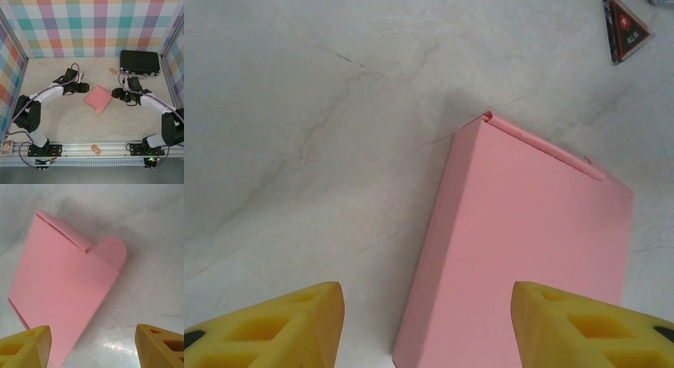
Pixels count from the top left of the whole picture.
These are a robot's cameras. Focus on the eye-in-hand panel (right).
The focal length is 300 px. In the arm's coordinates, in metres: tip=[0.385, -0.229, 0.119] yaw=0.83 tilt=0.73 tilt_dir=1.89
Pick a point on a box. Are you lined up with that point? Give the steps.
Box: at (528, 254)
Spot straight below the gripper: (362, 269)
Gap right in the picture ≈ 0.089 m
Gap up in the picture ≈ 0.008 m
Picture right, in the arm's axes = (cos(yaw), sin(yaw)) = (cos(0.83), sin(0.83)) = (0.675, 0.738)
Picture up, in the arm's axes = (-sin(yaw), cos(yaw)) = (-0.738, 0.675)
Move = gap right * picture right + gap up * picture up = 0.089 * (0.675, 0.738) + 0.008 * (-0.738, 0.675) = (0.054, 0.071) m
Target = tip + move = (0.385, -0.229) + (0.054, 0.071) = (0.439, -0.158) m
Distance to move = sqrt(0.054^2 + 0.071^2) = 0.089 m
Lined up (within 0.02 m)? 0.089 >= 0.02, so no
